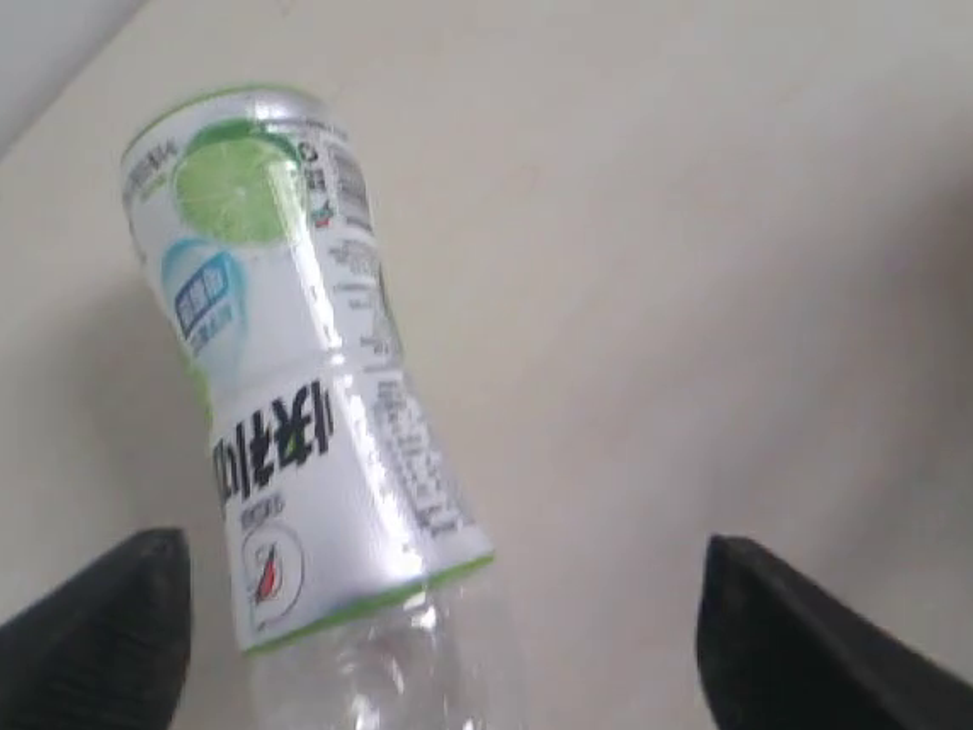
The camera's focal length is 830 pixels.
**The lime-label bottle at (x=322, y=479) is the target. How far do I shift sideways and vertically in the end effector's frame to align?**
left by 0.031 m, down by 0.021 m

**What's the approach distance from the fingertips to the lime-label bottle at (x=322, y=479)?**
around 0.075 m

